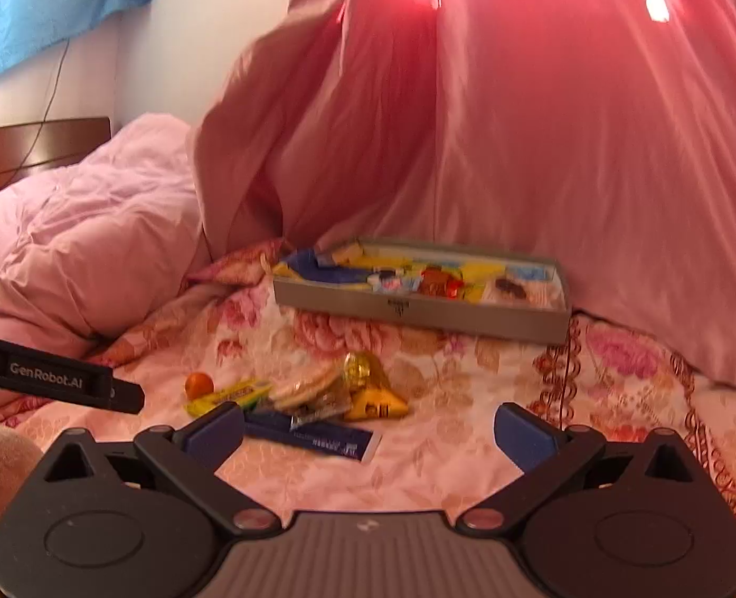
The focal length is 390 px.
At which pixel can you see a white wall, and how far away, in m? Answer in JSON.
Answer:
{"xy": [181, 40], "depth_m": 0.975}

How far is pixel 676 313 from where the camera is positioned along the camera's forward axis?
0.442 meters

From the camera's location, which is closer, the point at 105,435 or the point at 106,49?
the point at 105,435

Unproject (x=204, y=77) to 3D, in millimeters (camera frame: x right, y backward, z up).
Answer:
(-497, -978, 680)

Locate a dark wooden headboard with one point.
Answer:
[23, 151]

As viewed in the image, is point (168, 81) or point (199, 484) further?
point (168, 81)

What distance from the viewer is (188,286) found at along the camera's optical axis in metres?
0.566

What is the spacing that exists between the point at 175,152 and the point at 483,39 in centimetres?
64.8

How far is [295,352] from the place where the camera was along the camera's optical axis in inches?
18.72

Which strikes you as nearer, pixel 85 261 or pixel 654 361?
pixel 654 361

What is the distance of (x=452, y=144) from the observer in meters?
0.573

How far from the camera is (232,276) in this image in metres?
0.562

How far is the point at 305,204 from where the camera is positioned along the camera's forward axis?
658mm

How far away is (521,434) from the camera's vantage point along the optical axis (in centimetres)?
10.4

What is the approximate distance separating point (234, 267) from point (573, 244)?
21.08 inches

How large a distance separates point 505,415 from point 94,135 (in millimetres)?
1575

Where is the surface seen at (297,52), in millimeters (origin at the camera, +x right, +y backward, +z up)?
(-121, -567, 424)

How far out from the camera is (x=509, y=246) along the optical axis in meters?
0.603

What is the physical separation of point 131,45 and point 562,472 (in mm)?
1728

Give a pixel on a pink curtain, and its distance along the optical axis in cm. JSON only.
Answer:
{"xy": [551, 130], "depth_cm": 53.4}
